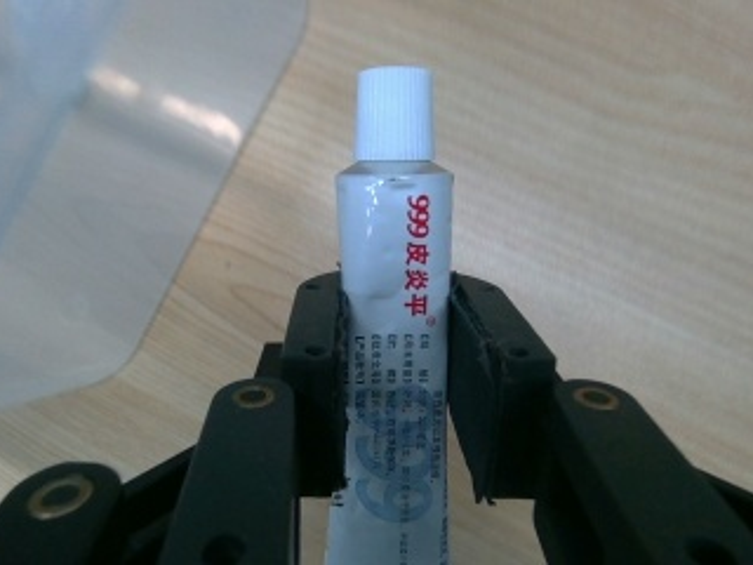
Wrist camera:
Teleop here, how wide is the white cap so I can set the jaws? Reply in plain English. Around 1.3 centimetres, I'd say.
Work out how far the small white tube is from the camera's viewpoint. Reply in plain English. Roughly 8.9 centimetres from the viewpoint.
For this image, determine the depth of the white cap. Reply in plain English. It's roughly 9.2 centimetres from the lens.
what is distance between the small white tube at <396, 198> and the white cap at <396, 88>
Reply in plain English. Roughly 2.0 centimetres in a straight line.
